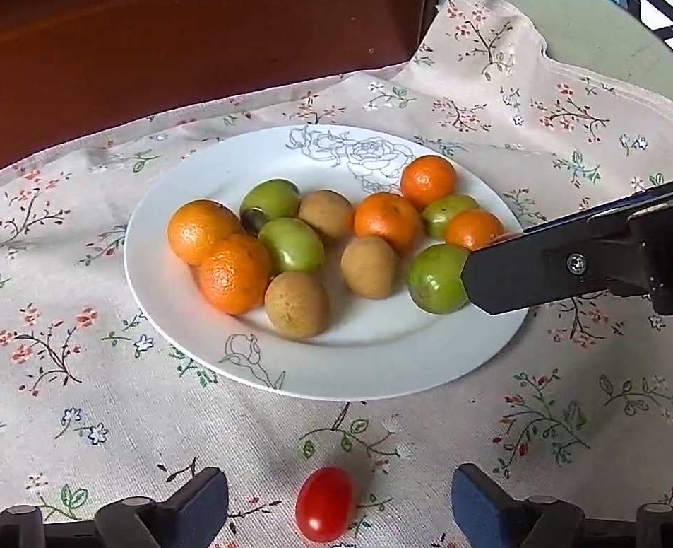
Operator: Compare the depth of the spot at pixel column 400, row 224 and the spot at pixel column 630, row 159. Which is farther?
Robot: The spot at pixel column 630, row 159
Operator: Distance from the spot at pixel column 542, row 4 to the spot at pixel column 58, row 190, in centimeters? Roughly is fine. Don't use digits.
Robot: Thirty-five centimetres
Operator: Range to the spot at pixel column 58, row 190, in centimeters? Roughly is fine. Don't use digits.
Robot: Twenty-nine centimetres
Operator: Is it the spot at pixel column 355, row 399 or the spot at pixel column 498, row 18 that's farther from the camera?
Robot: The spot at pixel column 498, row 18
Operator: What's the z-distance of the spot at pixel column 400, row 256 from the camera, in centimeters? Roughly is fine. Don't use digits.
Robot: Twenty-five centimetres
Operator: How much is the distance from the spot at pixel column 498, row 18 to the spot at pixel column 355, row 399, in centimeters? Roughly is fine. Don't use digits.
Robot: Thirty-one centimetres
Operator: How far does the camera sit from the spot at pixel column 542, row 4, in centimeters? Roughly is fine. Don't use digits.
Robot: Thirty-four centimetres
